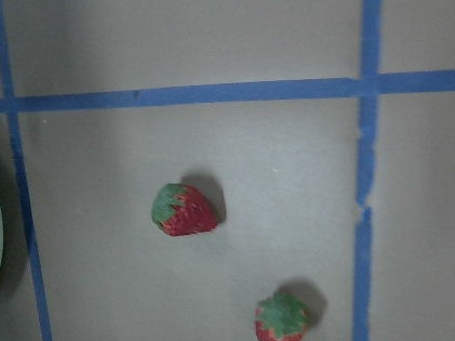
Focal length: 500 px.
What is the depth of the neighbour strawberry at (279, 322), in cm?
27.9
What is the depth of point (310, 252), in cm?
28.8
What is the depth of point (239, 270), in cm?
30.8
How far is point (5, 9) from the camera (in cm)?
31.9
